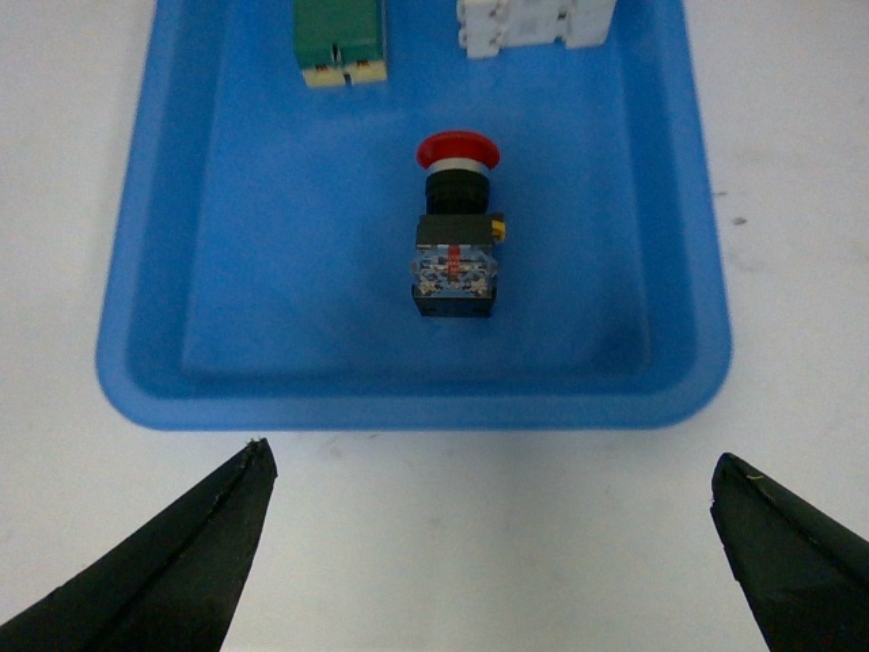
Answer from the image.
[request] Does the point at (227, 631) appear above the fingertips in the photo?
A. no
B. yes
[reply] A.
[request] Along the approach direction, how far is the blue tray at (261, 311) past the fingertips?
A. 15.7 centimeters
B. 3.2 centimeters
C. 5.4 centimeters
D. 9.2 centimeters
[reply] A.
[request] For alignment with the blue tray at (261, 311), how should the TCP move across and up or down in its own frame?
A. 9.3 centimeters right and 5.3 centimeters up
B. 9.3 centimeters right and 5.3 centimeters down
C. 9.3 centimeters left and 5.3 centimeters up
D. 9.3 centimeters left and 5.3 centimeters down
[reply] D.
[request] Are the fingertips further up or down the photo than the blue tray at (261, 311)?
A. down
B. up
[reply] A.
